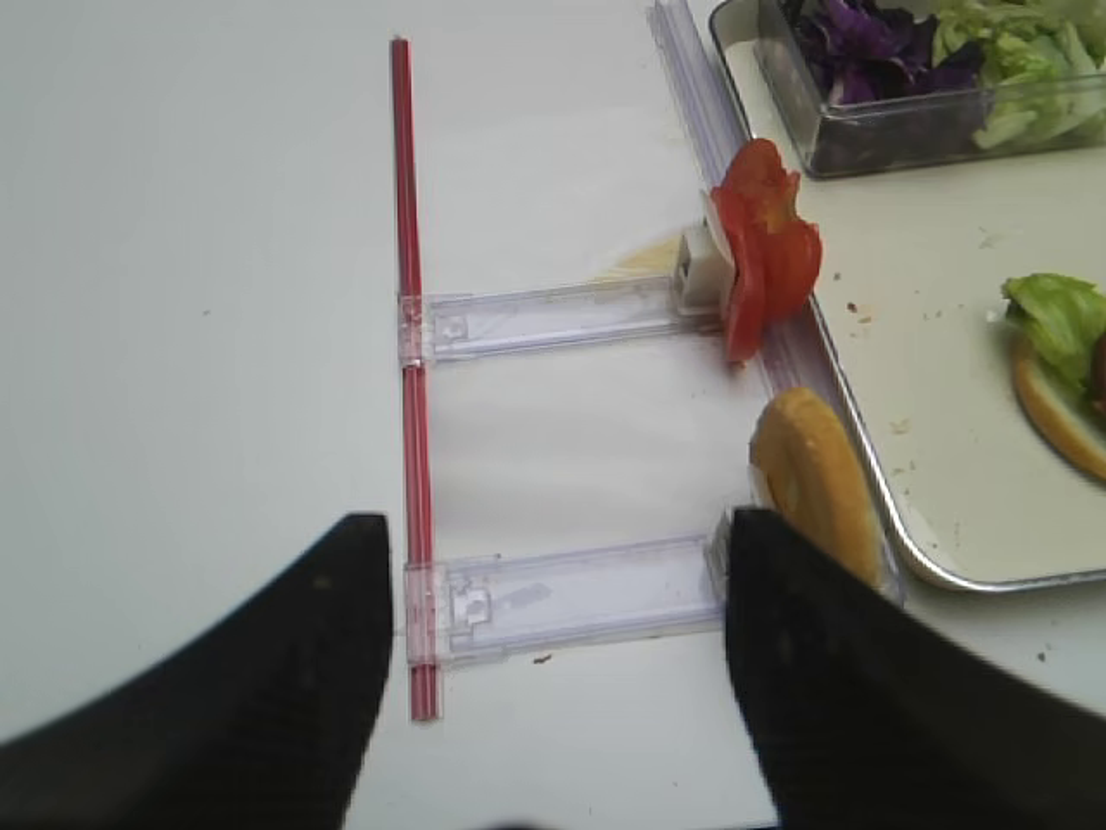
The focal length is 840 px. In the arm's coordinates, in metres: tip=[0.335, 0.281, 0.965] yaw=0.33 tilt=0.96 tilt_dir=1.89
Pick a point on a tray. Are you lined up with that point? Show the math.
Tray: at (980, 502)
Going straight down, the gripper lands at: (544, 789)
Offset right in the image ≈ 0.178 m
Offset up in the image ≈ 0.104 m
Image right, in the arm's axes = (cos(yaw), sin(yaw)) = (cos(0.33), sin(0.33)) = (0.946, 0.324)
Image up, in the arm's axes = (-sin(yaw), cos(yaw)) = (-0.324, 0.946)
Move = offset right * image right + offset up * image up = 0.178 * (0.946, 0.324) + 0.104 * (-0.324, 0.946) = (0.135, 0.156) m
New position = tip + move = (0.335, 0.281) + (0.135, 0.156) = (0.470, 0.437) m
Distance to move = sqrt(0.135^2 + 0.156^2) = 0.206 m
Lined up (within 0.02 m)? 0.206 >= 0.02, so no
